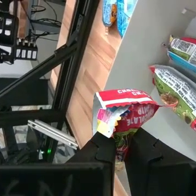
- Point (74,127): how much farther than the red-wrapped granola bar at (123,115)?
1. 40.9 cm 2. 72.3 cm
- 1.
- distance from camera to point (42,46)?
1. 83.7 cm 2. 44.6 cm 3. 156.9 cm
- 3.
- I want the depth gap: how far behind point (134,41) is point (64,110)?
1. 126.1 cm 2. 66.5 cm 3. 35.1 cm
- 3.
